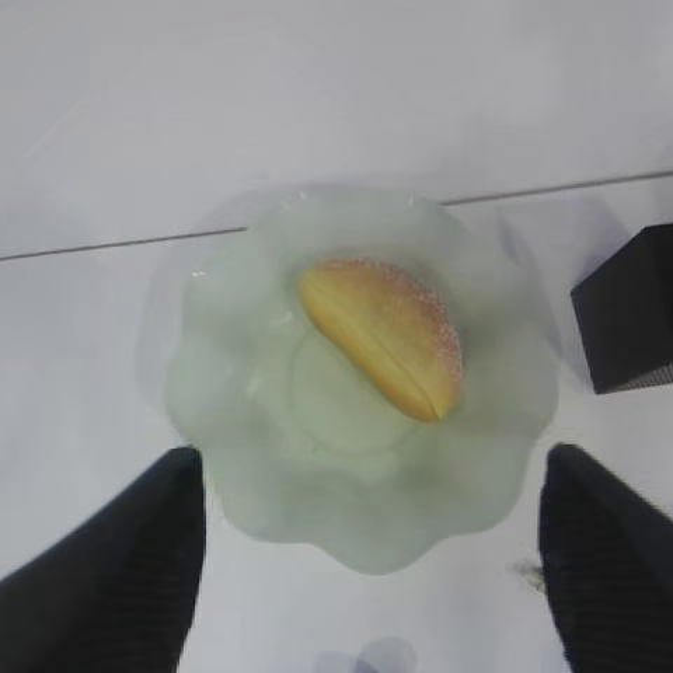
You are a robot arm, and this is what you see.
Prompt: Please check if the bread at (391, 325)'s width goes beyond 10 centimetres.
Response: No

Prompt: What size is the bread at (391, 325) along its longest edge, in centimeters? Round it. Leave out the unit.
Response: 11

